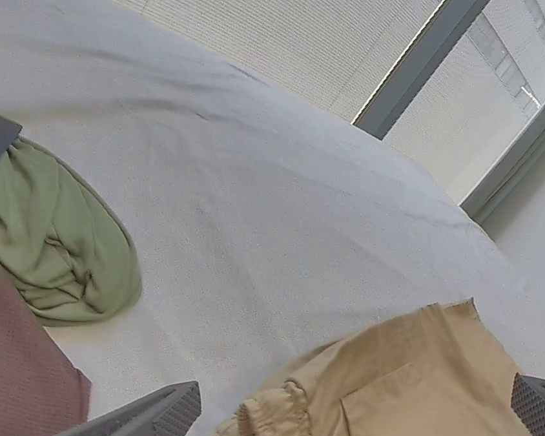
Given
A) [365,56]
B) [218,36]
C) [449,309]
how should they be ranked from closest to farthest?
[449,309] < [218,36] < [365,56]

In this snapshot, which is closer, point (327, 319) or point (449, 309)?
point (327, 319)

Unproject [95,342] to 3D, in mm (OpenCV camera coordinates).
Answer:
(-112, 75, 196)

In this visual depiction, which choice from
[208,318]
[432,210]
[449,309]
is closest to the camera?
[208,318]

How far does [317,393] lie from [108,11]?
93.8 centimetres

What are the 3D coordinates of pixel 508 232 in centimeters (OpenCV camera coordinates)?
(145.3, 9.5, 174.2)

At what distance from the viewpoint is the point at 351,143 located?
1030 mm

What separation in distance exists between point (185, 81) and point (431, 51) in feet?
3.732

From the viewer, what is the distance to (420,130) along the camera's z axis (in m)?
1.574

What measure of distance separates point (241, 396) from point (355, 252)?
28.6cm

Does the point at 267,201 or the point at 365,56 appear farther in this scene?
the point at 365,56

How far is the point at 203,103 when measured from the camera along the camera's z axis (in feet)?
1.937

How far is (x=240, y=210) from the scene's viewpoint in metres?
0.390

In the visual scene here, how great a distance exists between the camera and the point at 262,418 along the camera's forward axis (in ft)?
0.481

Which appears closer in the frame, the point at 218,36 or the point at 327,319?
the point at 327,319

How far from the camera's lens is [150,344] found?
0.215 m

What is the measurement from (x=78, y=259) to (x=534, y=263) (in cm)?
218.2

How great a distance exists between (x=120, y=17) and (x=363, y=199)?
0.742m

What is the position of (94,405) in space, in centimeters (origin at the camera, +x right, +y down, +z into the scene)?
(-10.3, 10.1, 16.6)

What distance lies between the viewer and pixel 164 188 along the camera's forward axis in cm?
34.5

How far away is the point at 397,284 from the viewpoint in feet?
1.459

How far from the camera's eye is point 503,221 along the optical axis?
1780 mm

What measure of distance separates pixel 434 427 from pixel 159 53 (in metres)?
0.796
